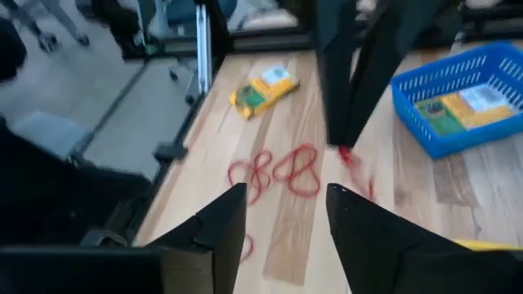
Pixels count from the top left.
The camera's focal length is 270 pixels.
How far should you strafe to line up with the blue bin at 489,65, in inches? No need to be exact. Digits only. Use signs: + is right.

+11

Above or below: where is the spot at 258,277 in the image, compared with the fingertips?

below

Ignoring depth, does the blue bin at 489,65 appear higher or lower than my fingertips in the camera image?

higher

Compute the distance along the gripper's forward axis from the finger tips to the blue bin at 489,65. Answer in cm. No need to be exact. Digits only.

27

